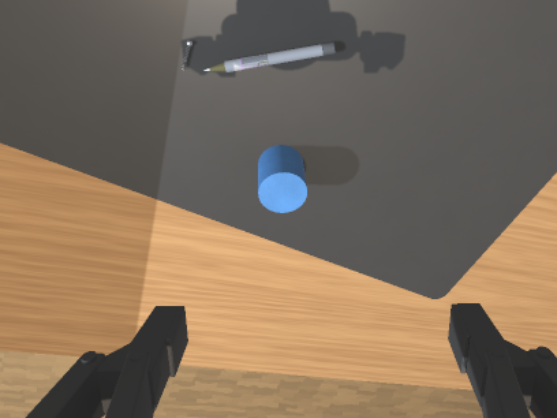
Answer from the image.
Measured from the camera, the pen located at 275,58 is 44.1 centimeters away.
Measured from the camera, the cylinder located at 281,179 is 46.8 centimeters away.
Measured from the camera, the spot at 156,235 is 56.6 centimeters away.
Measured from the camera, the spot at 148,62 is 45.1 centimeters away.
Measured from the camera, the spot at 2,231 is 55.5 centimeters away.
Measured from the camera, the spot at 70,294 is 61.1 centimeters away.
